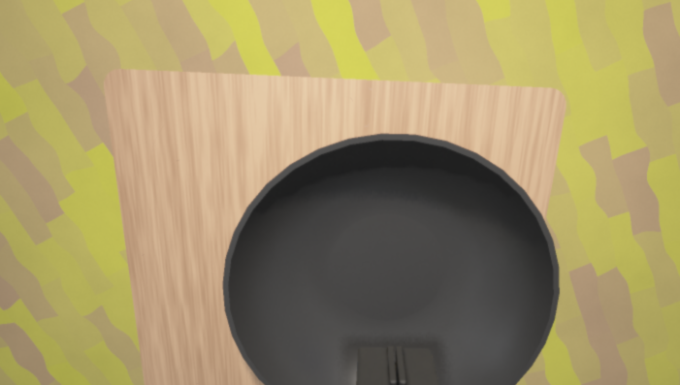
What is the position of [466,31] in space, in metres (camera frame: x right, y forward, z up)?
(0.068, 0.200, 0.087)

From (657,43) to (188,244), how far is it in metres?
0.295

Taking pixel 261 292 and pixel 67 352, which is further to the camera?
pixel 67 352

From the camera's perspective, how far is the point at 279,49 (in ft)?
0.690

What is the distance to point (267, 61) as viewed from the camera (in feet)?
0.697

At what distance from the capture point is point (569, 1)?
193mm

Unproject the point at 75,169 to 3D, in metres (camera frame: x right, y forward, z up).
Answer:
(-0.159, 0.236, 0.014)

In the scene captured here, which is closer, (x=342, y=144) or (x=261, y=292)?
(x=342, y=144)

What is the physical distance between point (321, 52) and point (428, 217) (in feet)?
0.369

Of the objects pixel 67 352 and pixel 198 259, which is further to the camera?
pixel 67 352

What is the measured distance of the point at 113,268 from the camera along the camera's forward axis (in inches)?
9.90

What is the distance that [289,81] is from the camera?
0.701ft

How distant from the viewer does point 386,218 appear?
0.738 ft

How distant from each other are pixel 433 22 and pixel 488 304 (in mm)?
167

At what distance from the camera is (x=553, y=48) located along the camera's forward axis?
199mm

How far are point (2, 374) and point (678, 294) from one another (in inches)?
18.31

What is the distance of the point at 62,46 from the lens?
0.219 meters

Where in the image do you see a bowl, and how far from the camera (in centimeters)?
[390, 272], 23.4 centimeters
